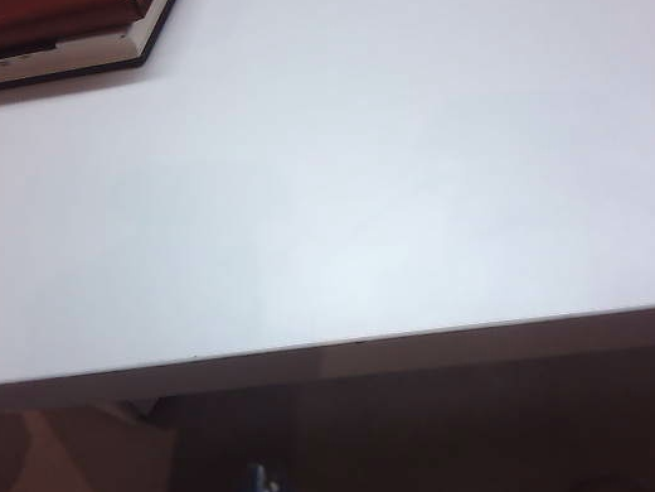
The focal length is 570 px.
Point (447, 126) — depth?
0.265 m from the camera.
What is the depth value of point (486, 208)?
Roughly 0.229 m.
So how far away from us is point (381, 160) in this picture?
I'd estimate 0.260 m.
How far off is point (282, 110) from whoever took this picture?
Looks like 0.301 m.
Distance of point (282, 110) relative to point (292, 440)?
About 0.785 m, straight-line.
At what distance from the camera does point (529, 216) appear?
Around 0.222 m.
Estimate the camera's range to point (553, 54).
I'd estimate 0.281 m.
How far is point (292, 440) from me, looking through this camera?
Roughly 0.974 m.
